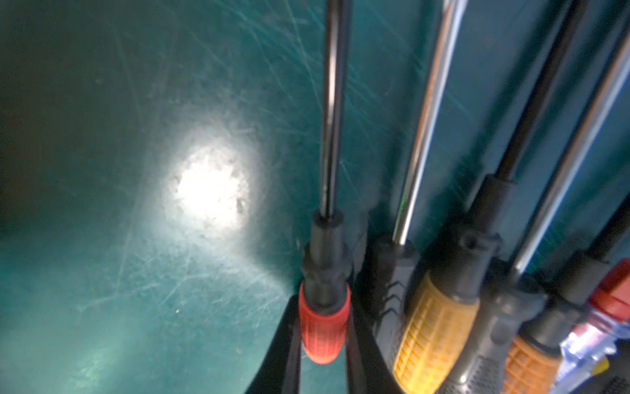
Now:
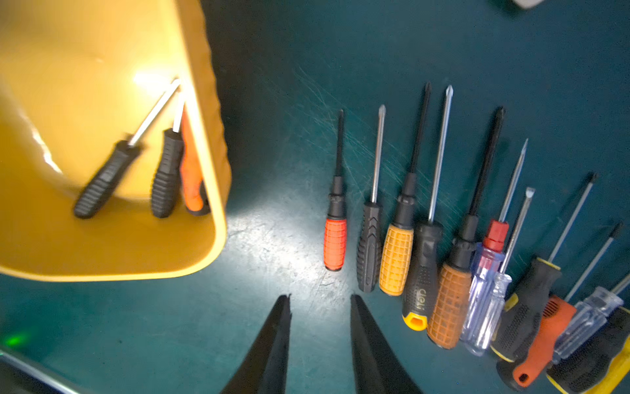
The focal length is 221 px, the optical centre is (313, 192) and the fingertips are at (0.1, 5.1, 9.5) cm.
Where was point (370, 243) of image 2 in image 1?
[387, 325]
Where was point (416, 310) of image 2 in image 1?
out of view
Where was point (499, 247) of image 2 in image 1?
[626, 314]
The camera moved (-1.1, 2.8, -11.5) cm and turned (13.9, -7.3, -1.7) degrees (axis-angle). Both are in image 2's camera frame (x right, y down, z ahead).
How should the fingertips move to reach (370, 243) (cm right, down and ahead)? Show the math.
Same point in image 1: (387, 325)
Lens distortion: small
With the camera's turn undone = (387, 325) rotated by (-13.9, 7.3, 1.7) degrees = (435, 428)
Parallax in y = 428 - 243 = 185 px
Pixels from centre = 428 - 192 = 236 px
Depth = (focal length * move down - pixels from centre * move ahead) / parallax = (221 * 2.8 - 236 * (-11.5)) / 185 = (618.8 - (-2714)) / 185 = 3332.8 / 185 = 18.0 cm
Right of the camera ~ 4.7 cm
Down from the camera ~ 3.9 cm
From the fingertips = (right, down, depth) - fingertips = (4.7, 3.9, 18.0) - (0.1, 5.1, 9.5) = (4.6, -1.2, 8.5) cm
Between the fingers? no
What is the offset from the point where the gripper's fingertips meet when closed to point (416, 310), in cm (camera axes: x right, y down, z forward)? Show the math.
Same point in image 1: out of view, so can't triangulate
Depth by eye ~ 17.9 cm
Right of the camera ~ 8.4 cm
Down from the camera ~ 9.0 cm
From the fingertips = (right, down, depth) - fingertips = (8.4, 9.0, 17.9) - (0.1, 5.1, 9.5) = (8.3, 3.9, 8.4) cm
Between the fingers? no
